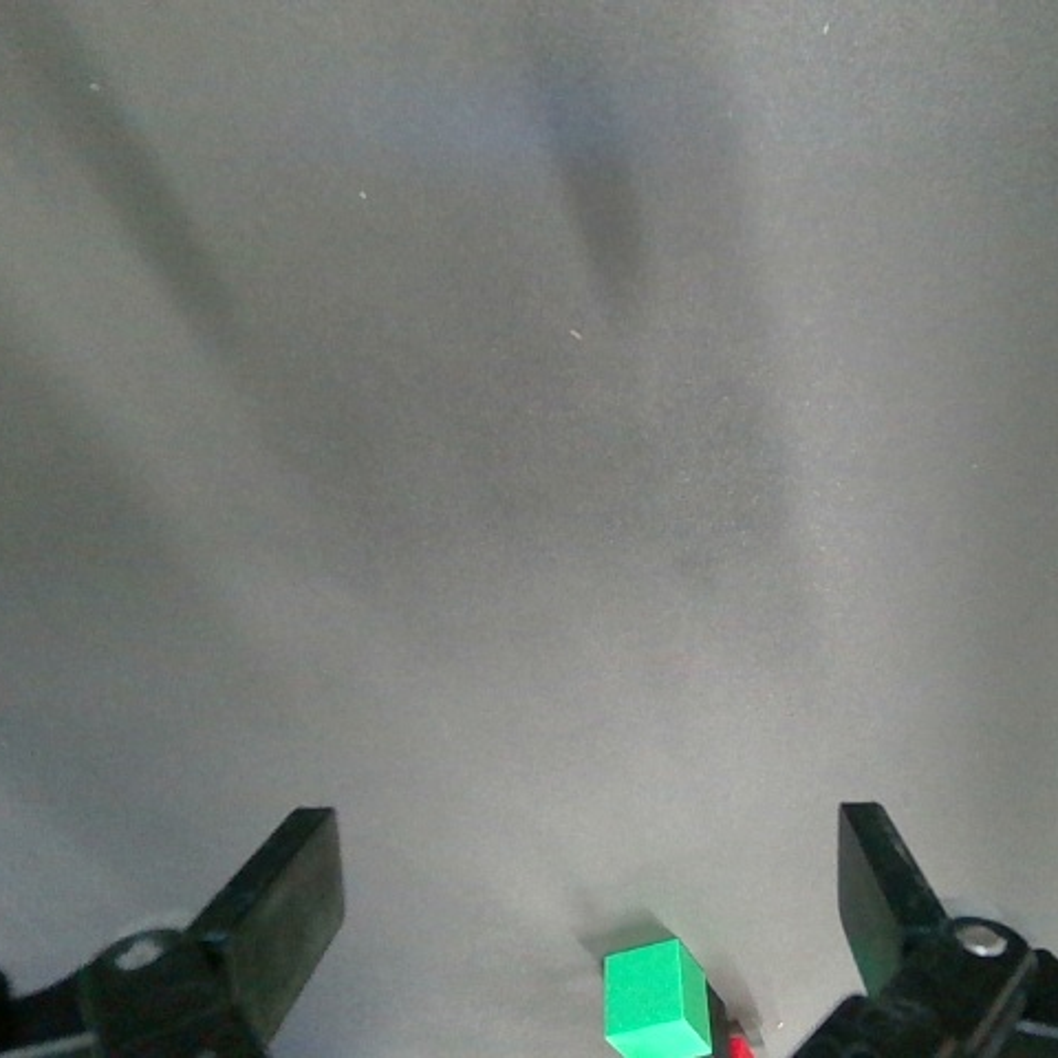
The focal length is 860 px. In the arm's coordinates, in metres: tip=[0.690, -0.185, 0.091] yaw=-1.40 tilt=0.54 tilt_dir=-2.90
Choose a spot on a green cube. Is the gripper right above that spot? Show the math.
Green cube: at (655, 986)
Going straight down, the gripper lands at: (591, 563)
Offset right in the picture ≈ 0.014 m
Offset up in the picture ≈ -0.212 m
Picture right, in the arm's axes = (cos(yaw), sin(yaw)) = (cos(-1.40), sin(-1.40)) = (0.170, -0.985)
Picture up, in the arm's axes = (-sin(yaw), cos(yaw)) = (0.985, 0.170)
Move = offset right * picture right + offset up * picture up = 0.014 * (0.170, -0.985) + (-0.212) * (0.985, 0.170) = (-0.206, -0.050) m
Goal = tip + move = (0.690, -0.185) + (-0.206, -0.050) = (0.484, -0.235) m
Length of the move = sqrt((-0.206)^2 + (-0.050)^2) = 0.212 m
Lined up (within 0.02 m)? 0.212 >= 0.02, so no
